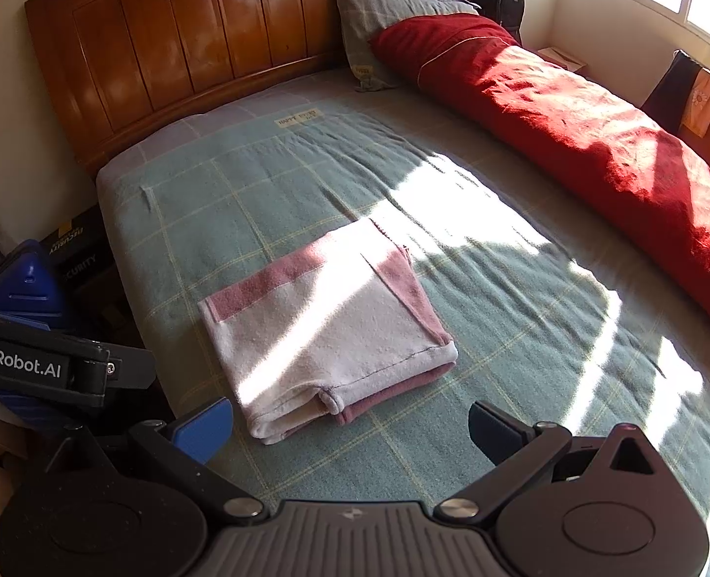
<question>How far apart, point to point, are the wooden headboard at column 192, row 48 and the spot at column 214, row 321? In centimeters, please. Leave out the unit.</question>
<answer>81.0</answer>
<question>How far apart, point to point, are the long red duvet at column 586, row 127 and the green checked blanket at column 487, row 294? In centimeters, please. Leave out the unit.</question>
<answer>49.3</answer>
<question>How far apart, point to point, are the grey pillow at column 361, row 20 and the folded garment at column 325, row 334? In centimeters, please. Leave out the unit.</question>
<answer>98.3</answer>
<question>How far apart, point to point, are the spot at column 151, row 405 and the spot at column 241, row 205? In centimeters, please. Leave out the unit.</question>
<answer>62.1</answer>
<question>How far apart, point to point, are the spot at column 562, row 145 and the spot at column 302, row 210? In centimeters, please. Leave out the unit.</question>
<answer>53.2</answer>
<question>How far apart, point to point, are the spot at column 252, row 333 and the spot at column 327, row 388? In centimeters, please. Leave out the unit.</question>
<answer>13.1</answer>
